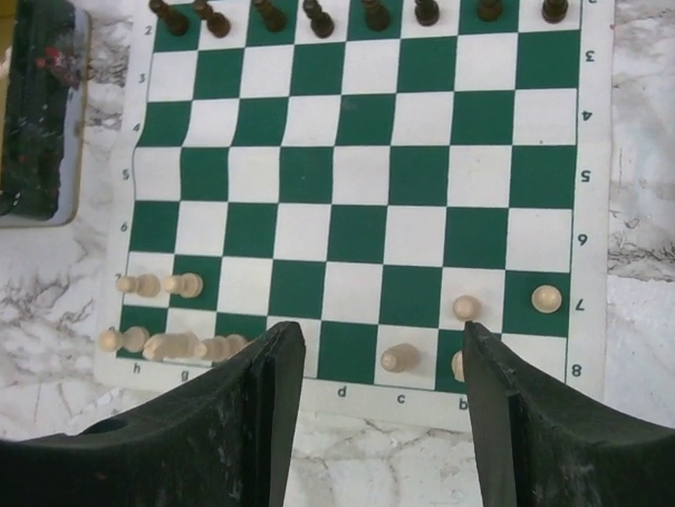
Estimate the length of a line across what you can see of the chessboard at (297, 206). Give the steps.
Real span ≈ 33.1 cm
Endpoints: (113, 201), (607, 217)
Apparent span = sqrt((607 - 113)^2 + (217 - 201)^2) = 494 px
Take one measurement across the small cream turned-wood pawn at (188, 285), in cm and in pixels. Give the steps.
Real span ≈ 2.4 cm
Endpoints: (163, 285), (202, 285)
Apparent span = 202 - 163 = 39 px
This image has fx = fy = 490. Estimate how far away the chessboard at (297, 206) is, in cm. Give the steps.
Distance from the camera = focal length * real span / apparent span = 490 * 33.1 / 494 = 32.8 cm
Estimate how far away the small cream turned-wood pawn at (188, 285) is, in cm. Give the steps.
Distance from the camera = focal length * real span / apparent span = 490 * 2.4 / 39 = 30.2 cm
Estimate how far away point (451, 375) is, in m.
0.29
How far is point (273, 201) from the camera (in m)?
0.32
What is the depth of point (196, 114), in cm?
33.7
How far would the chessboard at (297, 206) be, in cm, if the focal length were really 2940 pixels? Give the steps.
Distance from the camera = focal length * real span / apparent span = 2940 * 33.1 / 494 = 197.0 cm
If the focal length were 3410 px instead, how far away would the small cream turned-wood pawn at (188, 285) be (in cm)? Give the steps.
Distance from the camera = focal length * real span / apparent span = 3410 * 2.4 / 39 = 209.8 cm
